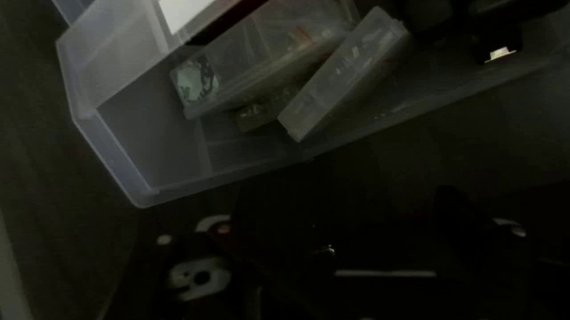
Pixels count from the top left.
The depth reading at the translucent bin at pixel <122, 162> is 20.3 cm.
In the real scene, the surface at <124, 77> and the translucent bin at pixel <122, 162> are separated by 6.6 cm, point to point.
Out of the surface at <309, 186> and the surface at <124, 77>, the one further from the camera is the surface at <309, 186>.
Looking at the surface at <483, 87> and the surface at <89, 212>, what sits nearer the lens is the surface at <89, 212>.
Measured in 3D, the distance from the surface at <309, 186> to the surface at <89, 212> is 25.5 cm.
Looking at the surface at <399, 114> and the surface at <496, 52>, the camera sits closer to the surface at <496, 52>.
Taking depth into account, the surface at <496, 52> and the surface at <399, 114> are 9.6 cm apart.
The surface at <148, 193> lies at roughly 21.4 cm from the camera.
